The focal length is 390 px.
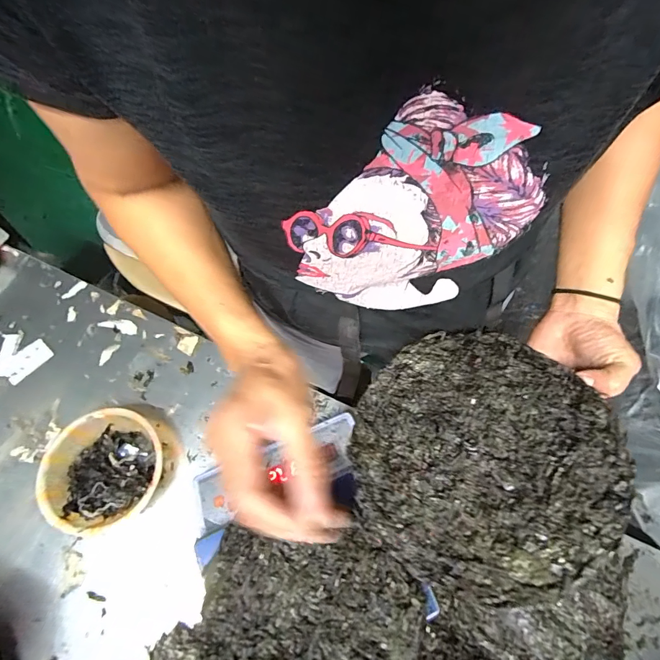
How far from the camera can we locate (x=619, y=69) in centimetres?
17.8

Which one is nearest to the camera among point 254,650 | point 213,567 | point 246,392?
point 246,392

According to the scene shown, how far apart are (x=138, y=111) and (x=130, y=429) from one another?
0.625 meters

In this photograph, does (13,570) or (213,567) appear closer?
(213,567)

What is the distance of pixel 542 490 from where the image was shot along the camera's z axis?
0.292 m

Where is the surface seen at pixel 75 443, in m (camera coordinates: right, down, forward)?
(-0.422, 0.186, 0.669)

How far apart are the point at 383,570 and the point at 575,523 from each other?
22.1 cm

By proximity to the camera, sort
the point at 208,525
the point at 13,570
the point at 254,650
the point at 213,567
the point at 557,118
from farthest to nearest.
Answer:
the point at 13,570
the point at 208,525
the point at 213,567
the point at 254,650
the point at 557,118

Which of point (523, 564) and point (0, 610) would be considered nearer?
point (523, 564)

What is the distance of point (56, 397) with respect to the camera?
2.461 ft

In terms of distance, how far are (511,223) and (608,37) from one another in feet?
0.331

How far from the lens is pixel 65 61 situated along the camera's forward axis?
0.176 metres

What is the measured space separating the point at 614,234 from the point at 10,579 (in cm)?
96.3

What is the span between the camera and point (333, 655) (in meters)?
0.389

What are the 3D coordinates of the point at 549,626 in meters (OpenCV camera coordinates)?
(0.259, 0.349, 0.469)

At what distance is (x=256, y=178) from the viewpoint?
0.691 ft

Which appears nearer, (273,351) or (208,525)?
(273,351)

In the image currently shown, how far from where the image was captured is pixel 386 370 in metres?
0.373

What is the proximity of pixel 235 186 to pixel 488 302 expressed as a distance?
0.924ft

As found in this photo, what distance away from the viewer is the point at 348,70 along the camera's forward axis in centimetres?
16.6

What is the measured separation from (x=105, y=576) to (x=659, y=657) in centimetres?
86.0

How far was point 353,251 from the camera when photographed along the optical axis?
0.833 ft

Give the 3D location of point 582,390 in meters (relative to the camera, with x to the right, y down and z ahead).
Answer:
(0.208, 0.049, 0.319)
